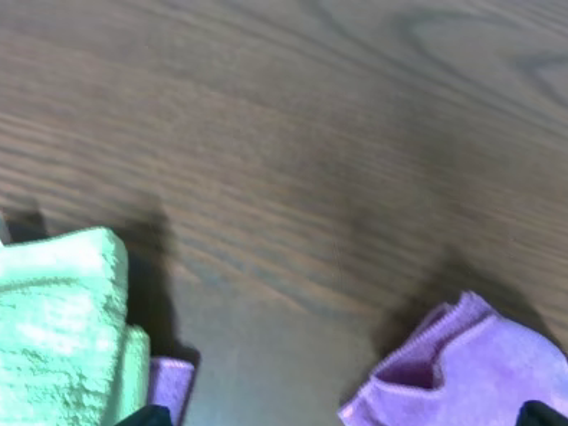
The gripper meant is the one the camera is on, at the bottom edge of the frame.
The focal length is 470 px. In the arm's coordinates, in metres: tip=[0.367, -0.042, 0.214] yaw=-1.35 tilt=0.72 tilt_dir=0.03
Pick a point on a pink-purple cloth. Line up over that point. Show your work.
Pink-purple cloth: at (170, 372)
Going straight down, the gripper lands at: (278, 390)
Offset right in the picture ≈ -0.065 m
Offset up in the picture ≈ 0.012 m
Picture right, in the arm's axes = (cos(yaw), sin(yaw)) = (cos(-1.35), sin(-1.35)) = (0.219, -0.976)
Picture up, in the arm's axes = (-sin(yaw), cos(yaw)) = (0.976, 0.219)
Move = offset right × picture right + offset up × picture up = -0.065 × (0.219, -0.976) + 0.012 × (0.976, 0.219) = (-0.003, 0.066) m
Target = tip + move = (0.367, -0.042) + (-0.003, 0.066) = (0.364, 0.024) m
Distance to move = √((-0.003)² + 0.066²) = 0.066 m
Lined up before the move (within 0.02 m)? 0.066 ≥ 0.02, so no
